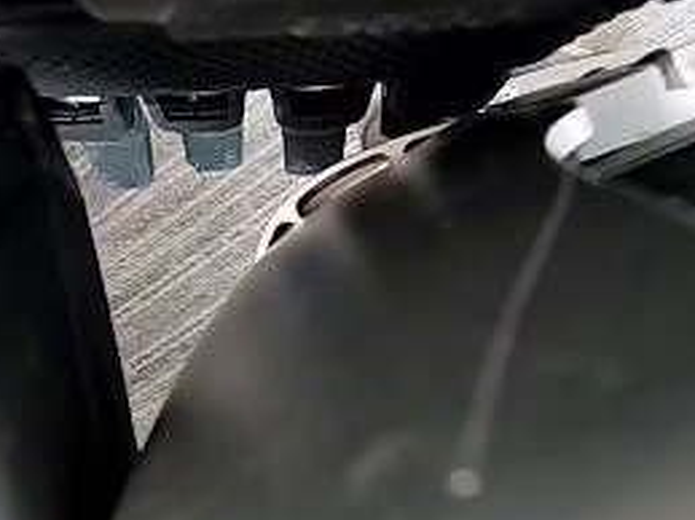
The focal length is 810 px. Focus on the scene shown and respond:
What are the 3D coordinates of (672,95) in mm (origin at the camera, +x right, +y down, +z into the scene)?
(44, -22, 122)

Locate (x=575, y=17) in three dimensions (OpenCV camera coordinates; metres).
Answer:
(0.018, -0.019, 0.070)

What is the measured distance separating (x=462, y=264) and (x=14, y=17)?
4.0cm

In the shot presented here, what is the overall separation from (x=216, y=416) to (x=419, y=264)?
0.02 meters

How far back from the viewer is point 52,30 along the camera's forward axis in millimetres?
65

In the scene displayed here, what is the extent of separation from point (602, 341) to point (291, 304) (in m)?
0.03

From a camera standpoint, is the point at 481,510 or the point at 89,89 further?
the point at 89,89

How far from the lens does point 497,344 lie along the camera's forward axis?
0.06 metres

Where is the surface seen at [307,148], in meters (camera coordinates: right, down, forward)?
(-0.007, -0.017, 0.129)

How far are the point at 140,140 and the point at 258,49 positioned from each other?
52mm

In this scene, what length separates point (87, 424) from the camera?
0.06 m

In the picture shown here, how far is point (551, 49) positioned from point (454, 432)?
0.05 m

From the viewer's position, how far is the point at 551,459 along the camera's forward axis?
5.2 centimetres

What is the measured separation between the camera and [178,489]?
60 millimetres

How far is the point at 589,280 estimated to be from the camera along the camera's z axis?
63mm

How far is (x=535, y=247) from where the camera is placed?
0.07 meters

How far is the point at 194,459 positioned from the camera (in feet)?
0.20

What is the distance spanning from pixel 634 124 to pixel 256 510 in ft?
0.27

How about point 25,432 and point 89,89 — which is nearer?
point 25,432

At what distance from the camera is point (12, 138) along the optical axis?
5.5cm
